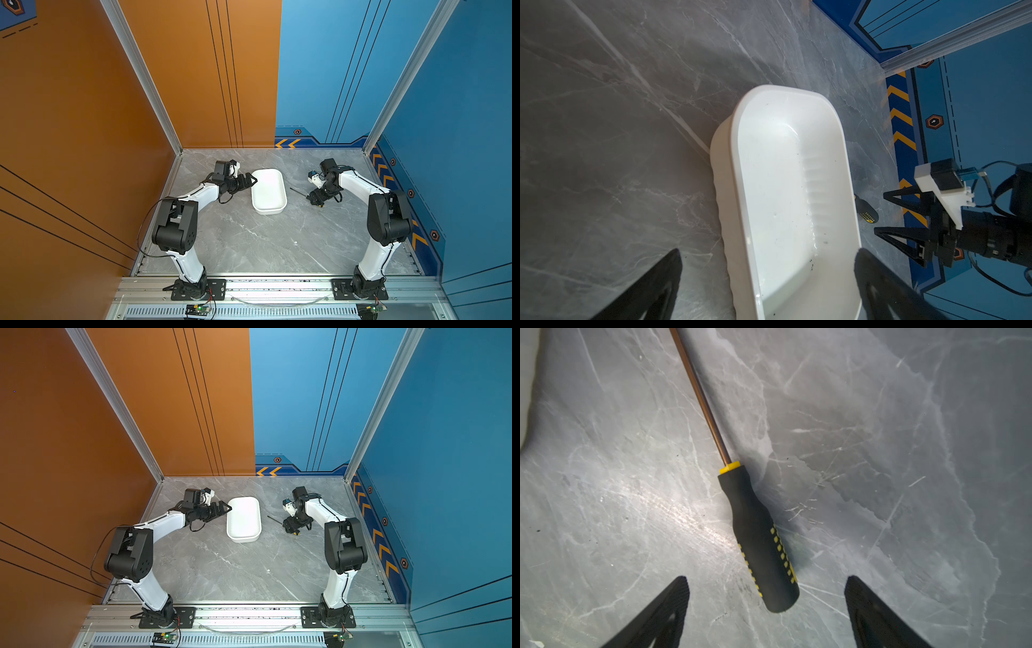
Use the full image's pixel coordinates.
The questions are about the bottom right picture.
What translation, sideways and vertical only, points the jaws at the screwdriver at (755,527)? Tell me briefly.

0.8 cm left and 1.7 cm up in the gripper frame.

